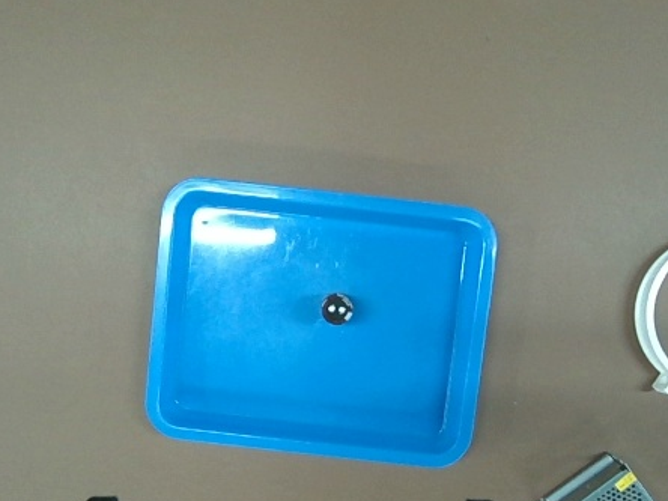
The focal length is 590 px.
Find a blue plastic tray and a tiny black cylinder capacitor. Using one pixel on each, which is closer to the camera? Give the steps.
Blue plastic tray: at (193, 396), depth ~ 61.5 cm
Tiny black cylinder capacitor: at (339, 309), depth ~ 55.6 cm
Comparison: 55.6 < 61.5
Closer to the camera: tiny black cylinder capacitor
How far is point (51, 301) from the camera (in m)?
0.610
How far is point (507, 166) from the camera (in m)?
0.602
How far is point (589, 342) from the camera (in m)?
0.614
